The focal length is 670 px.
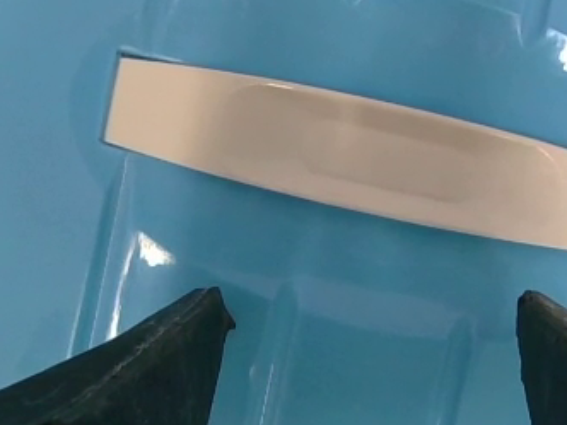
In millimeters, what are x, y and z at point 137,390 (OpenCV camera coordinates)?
(-21, 26, 100)

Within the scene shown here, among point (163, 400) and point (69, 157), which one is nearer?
point (163, 400)

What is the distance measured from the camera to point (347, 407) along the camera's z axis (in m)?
0.153

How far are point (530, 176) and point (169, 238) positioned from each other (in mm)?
82

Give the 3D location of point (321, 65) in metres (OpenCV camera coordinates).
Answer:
(0.009, -0.033, 0.151)

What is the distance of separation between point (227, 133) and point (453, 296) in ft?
0.206

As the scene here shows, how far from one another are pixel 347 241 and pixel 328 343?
0.078ft

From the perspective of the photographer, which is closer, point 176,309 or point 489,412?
point 176,309

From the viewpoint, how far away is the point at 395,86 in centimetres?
15.0

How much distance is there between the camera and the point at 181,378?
0.122 meters

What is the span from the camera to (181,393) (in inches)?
4.81

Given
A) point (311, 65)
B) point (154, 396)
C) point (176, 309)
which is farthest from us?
point (311, 65)

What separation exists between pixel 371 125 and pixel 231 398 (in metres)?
0.069

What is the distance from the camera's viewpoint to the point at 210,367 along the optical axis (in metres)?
0.143

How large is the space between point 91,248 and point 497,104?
9.7 cm

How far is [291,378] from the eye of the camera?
15.3 centimetres

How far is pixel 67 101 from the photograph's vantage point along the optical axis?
6.06 inches

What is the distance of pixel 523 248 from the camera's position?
15.0 centimetres

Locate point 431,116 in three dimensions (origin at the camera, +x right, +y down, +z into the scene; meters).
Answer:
(0.032, -0.021, 0.143)

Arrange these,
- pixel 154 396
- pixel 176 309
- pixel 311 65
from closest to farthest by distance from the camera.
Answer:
pixel 154 396, pixel 176 309, pixel 311 65

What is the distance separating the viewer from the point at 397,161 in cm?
14.3

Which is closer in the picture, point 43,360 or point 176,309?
point 176,309
